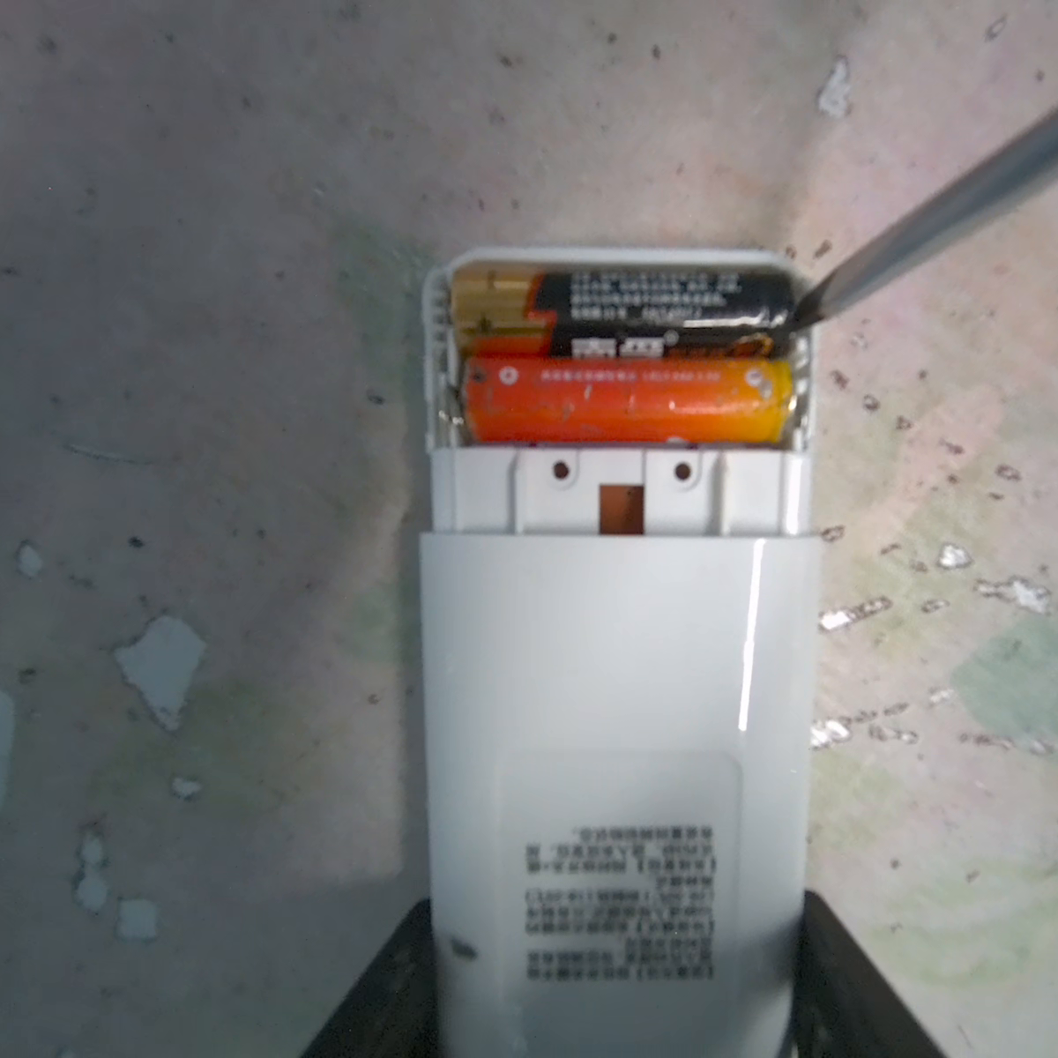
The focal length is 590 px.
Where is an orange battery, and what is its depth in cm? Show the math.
Position in the image: (627, 400)
Endpoints: (463, 398), (793, 404)
Apparent size = sqrt((793 - 463)^2 + (404 - 398)^2) = 330 px
Physical size: about 4.3 cm
Depth = focal length * physical size / apparent size = 590 * 4.3 / 330 = 7.7 cm
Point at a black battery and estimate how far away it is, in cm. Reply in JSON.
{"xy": [668, 316], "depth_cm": 7.6}
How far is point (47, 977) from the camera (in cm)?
10.2
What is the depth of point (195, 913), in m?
0.10
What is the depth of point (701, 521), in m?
0.08
